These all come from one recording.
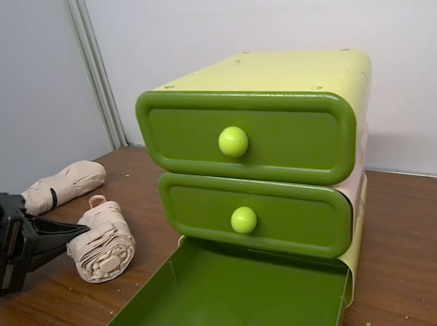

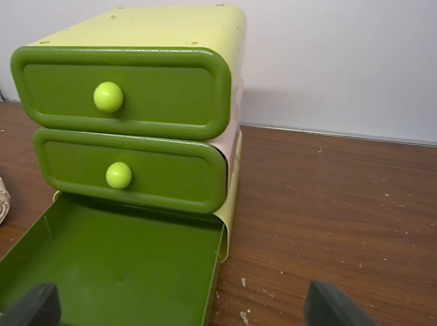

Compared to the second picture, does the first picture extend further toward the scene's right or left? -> Left.
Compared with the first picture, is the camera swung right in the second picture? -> Yes.
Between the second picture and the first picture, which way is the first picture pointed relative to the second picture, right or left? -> Left.
